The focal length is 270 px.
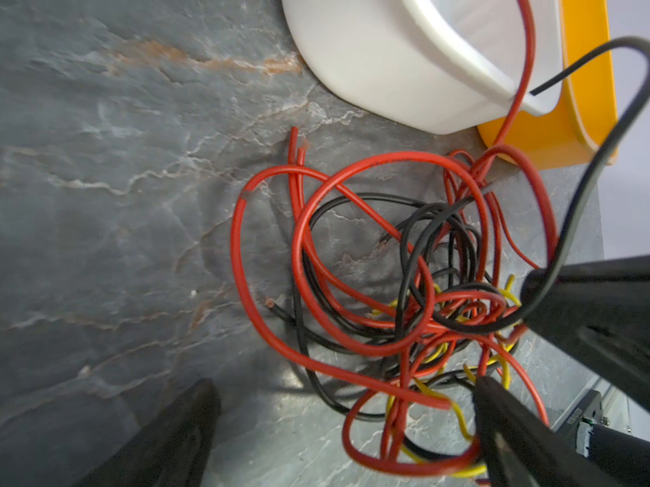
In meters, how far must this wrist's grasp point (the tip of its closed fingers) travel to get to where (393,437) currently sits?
0.024

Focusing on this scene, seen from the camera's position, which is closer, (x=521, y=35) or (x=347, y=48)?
(x=347, y=48)

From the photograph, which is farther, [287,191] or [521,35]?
[521,35]

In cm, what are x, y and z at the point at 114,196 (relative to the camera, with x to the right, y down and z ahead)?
(-6.7, -1.4, 9.1)

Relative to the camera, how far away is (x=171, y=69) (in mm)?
101

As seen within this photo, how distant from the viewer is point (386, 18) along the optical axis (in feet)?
0.286

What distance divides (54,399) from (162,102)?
9.1cm

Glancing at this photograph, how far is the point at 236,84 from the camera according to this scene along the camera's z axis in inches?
4.48

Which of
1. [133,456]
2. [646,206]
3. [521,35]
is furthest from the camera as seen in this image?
[646,206]

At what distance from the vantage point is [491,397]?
8.1 centimetres

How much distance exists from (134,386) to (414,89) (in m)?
0.147

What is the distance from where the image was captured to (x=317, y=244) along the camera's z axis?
0.430 feet

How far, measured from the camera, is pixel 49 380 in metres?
0.081

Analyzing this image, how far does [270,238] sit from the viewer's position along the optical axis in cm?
11.8

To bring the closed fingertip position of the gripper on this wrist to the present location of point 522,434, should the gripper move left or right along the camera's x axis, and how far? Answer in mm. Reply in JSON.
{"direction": "right", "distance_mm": 46}

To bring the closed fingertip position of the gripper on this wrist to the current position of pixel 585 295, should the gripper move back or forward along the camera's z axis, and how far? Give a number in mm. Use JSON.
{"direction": "back", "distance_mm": 19}

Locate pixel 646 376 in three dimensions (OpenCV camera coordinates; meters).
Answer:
(0.093, 0.036, 0.074)

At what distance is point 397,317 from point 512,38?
0.188 m

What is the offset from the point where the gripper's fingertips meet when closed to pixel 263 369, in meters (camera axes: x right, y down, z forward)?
(-0.029, -0.002, 0.019)

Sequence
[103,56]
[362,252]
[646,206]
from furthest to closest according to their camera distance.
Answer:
[646,206] → [362,252] → [103,56]

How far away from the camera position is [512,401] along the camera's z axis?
7.7cm

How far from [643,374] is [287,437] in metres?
0.123

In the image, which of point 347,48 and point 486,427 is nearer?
point 486,427

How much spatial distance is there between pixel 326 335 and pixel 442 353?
0.072 metres

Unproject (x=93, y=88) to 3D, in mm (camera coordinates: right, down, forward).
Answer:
(-72, -46, 89)

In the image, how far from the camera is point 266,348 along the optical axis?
11.4cm

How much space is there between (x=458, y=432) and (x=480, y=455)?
12.0 cm
